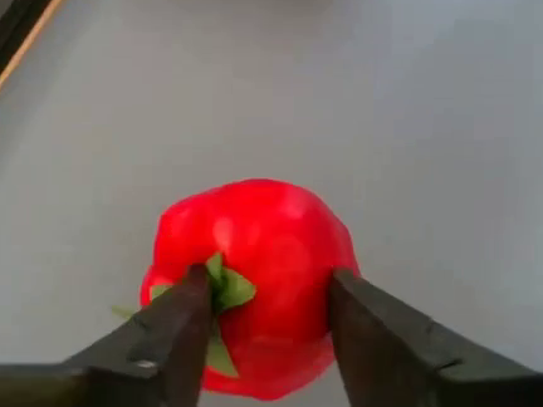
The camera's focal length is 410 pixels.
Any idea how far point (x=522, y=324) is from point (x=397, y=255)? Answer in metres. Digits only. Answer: 0.056
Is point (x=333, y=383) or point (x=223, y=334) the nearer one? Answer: point (x=223, y=334)
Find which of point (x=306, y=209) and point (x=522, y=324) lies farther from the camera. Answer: point (x=522, y=324)
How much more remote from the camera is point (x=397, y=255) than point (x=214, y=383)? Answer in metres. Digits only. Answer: 0.069
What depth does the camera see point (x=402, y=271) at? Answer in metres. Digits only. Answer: 0.170
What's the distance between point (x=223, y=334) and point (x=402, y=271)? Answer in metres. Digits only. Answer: 0.097
